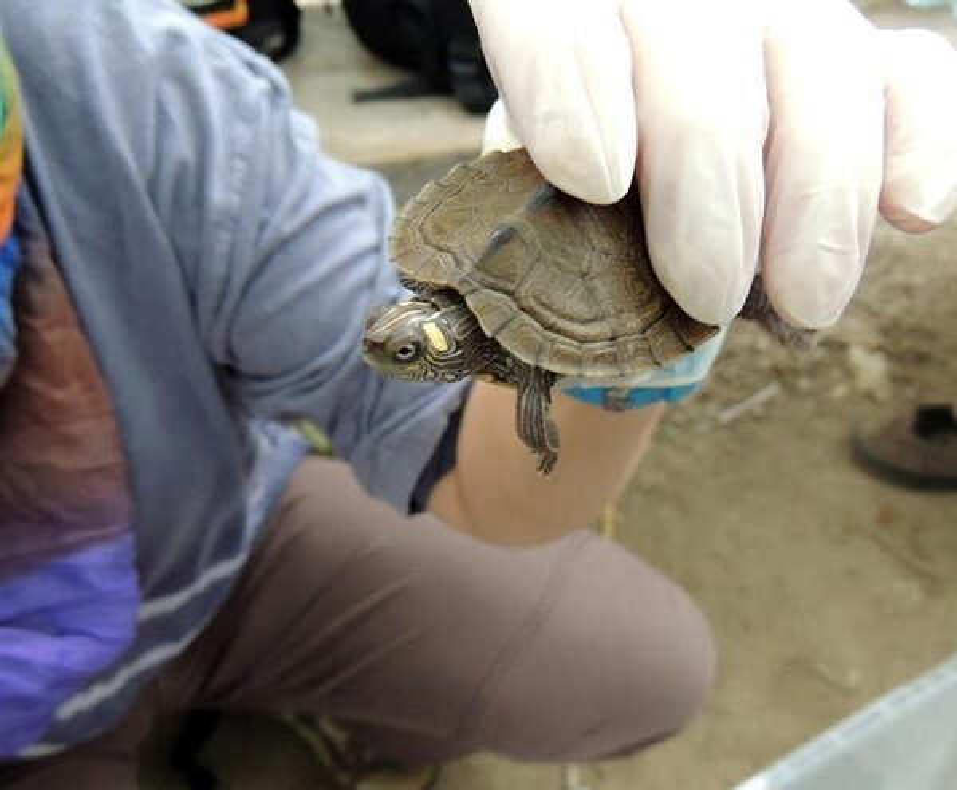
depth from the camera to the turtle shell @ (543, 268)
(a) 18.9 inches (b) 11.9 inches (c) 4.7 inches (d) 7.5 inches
b
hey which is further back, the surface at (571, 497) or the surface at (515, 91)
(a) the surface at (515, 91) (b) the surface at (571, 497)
b
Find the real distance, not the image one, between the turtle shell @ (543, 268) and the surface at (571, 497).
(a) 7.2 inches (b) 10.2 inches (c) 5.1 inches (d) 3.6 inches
d
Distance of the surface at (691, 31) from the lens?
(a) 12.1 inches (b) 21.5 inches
a
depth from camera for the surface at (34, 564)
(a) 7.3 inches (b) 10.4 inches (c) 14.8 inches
c
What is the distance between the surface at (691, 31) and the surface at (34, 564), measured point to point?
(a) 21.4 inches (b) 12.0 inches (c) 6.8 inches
c
